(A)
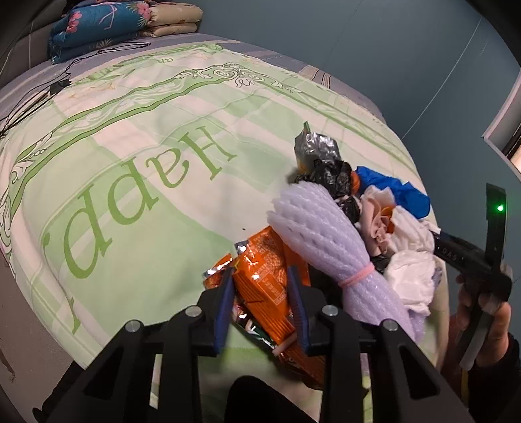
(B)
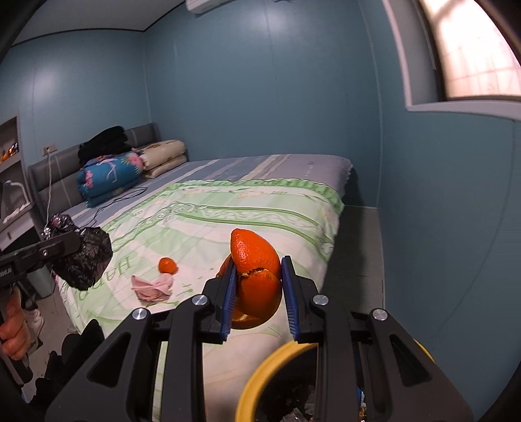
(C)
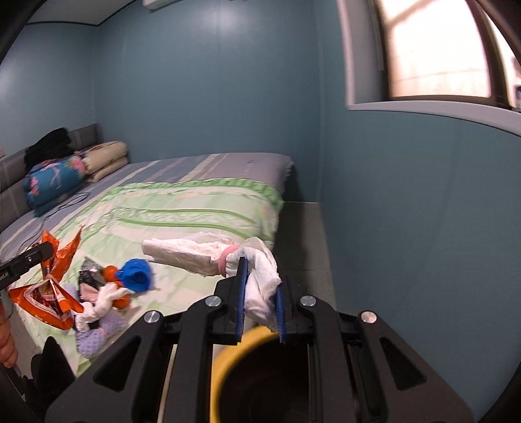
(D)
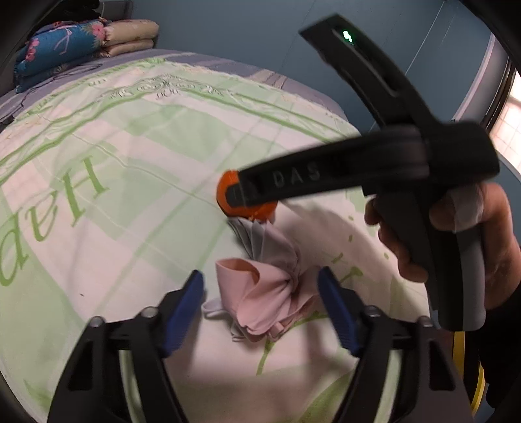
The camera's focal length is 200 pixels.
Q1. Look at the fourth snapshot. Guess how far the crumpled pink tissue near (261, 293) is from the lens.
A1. approximately 9.6 cm

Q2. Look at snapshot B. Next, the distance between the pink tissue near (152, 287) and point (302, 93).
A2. approximately 166.3 cm

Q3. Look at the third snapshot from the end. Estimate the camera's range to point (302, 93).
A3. approximately 142.9 cm

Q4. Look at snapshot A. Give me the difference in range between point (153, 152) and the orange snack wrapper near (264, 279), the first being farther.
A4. approximately 9.0 cm

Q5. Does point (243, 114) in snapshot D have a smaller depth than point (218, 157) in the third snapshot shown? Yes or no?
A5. yes

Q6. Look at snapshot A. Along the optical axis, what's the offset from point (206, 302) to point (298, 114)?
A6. approximately 29.6 cm

